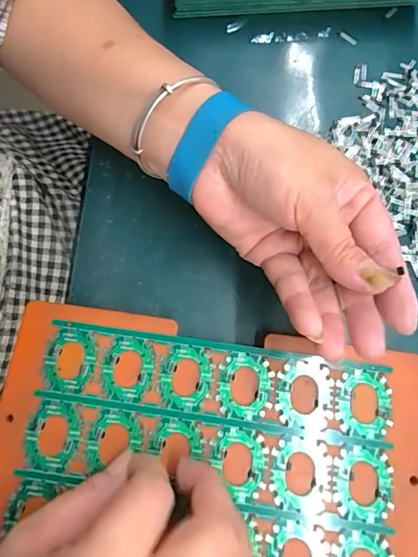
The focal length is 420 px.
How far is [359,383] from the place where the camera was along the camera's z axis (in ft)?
0.854

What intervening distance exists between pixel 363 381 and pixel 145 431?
127 mm

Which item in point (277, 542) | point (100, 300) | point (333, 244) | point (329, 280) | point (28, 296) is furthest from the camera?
point (28, 296)

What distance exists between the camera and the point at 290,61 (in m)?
0.312

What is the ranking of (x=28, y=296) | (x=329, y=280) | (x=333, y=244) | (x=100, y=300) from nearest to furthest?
(x=333, y=244), (x=329, y=280), (x=100, y=300), (x=28, y=296)

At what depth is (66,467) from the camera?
253mm

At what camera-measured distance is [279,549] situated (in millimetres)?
248

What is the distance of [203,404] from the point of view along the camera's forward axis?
25.8 centimetres

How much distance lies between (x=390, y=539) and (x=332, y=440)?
0.052 meters

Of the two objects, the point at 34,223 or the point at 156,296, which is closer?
the point at 156,296

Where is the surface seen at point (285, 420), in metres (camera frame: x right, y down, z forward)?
(0.043, 0.075, 0.257)

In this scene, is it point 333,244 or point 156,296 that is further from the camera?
point 156,296

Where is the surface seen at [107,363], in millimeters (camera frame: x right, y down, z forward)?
(-59, 45, 261)

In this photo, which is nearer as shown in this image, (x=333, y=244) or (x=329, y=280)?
(x=333, y=244)

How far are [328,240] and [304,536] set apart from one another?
0.156 metres

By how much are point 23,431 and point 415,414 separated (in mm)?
221

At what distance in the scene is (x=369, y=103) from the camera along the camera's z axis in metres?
0.305

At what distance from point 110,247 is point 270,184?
13.4 centimetres

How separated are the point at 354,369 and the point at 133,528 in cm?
14.2

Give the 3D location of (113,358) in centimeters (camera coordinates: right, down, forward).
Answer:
(-5.5, 4.3, 26.1)

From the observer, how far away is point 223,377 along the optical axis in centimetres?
26.0

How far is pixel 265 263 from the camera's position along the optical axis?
0.766ft

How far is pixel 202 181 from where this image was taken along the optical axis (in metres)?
0.217
